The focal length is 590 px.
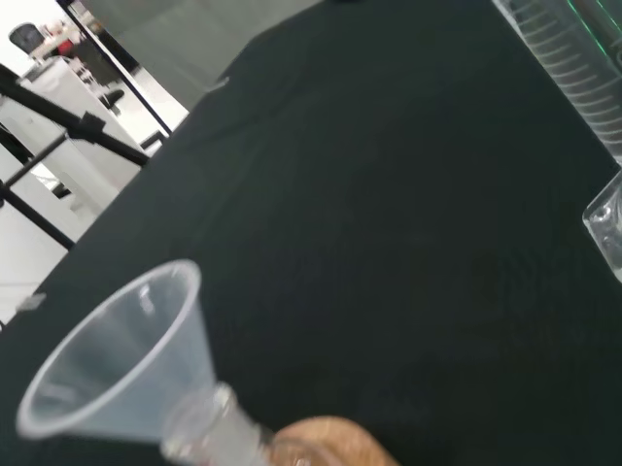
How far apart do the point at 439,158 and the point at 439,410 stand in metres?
0.194

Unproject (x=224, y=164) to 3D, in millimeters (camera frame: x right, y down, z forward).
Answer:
(-92, -72, 612)

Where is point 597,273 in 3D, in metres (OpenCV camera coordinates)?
(0.124, 0.017, 0.262)

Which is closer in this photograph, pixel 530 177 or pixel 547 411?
pixel 547 411

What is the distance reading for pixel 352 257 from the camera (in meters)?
0.370

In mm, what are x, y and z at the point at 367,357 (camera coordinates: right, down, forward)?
(27, 63, 300)

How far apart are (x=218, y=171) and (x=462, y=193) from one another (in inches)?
12.37

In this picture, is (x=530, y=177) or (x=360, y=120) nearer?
(x=530, y=177)

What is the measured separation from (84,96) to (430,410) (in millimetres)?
2059

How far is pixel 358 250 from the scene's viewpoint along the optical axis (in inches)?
14.61

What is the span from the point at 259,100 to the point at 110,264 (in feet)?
0.858

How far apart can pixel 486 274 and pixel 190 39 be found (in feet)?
3.458

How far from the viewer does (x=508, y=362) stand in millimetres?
253

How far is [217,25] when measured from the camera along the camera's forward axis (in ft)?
3.797

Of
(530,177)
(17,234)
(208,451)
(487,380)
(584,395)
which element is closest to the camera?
(208,451)

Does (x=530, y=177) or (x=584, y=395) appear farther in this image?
(x=530, y=177)

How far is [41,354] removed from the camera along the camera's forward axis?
510 mm

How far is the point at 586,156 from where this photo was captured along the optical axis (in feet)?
1.054

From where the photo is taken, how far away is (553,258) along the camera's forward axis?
0.924ft

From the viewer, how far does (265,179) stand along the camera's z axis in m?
0.529

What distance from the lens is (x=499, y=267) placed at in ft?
0.972

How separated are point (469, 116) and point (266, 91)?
349 mm

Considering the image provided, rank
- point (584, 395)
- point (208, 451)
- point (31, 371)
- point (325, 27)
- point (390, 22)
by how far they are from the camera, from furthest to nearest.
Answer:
point (325, 27) > point (390, 22) > point (31, 371) > point (584, 395) > point (208, 451)
